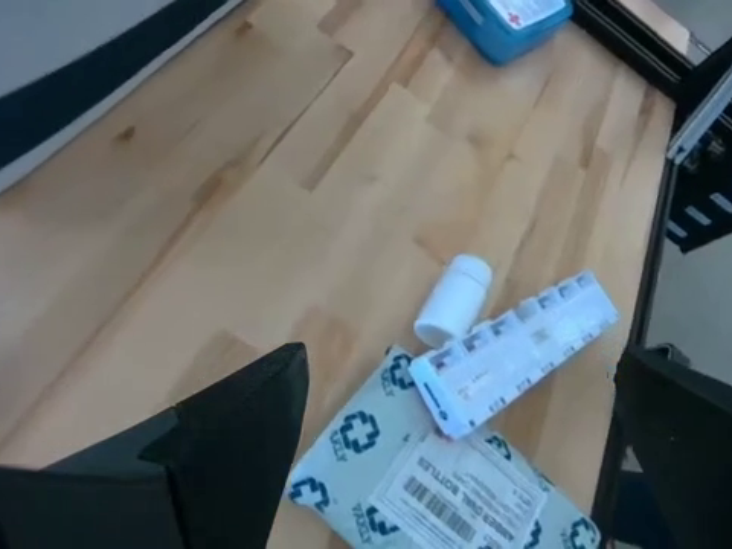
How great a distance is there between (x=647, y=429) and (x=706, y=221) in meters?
0.835

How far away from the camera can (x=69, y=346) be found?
314mm

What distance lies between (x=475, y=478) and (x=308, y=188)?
0.251 meters

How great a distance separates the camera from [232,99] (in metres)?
0.412

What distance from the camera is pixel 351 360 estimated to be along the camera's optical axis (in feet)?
1.201

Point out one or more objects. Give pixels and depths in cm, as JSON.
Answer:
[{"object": "carton", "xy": [436, 491], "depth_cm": 30.4}, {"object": "organiser", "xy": [517, 349], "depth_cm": 34.6}]

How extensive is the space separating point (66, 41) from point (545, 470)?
0.424 meters

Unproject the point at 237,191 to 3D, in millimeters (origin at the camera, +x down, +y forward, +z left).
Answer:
(-63, 385, 96)

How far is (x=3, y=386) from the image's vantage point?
0.973 feet

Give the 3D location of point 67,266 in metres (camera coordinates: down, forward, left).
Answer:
(-0.005, 0.329, 0.186)

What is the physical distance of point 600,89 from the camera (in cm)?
59.8

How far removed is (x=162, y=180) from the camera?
36.9 cm

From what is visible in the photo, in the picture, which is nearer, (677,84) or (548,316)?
(548,316)

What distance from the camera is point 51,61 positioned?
0.896 ft

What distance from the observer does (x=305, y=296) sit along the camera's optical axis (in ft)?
1.222

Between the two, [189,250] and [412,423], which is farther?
[189,250]

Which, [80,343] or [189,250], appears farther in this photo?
[189,250]

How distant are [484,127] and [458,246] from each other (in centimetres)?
14.8
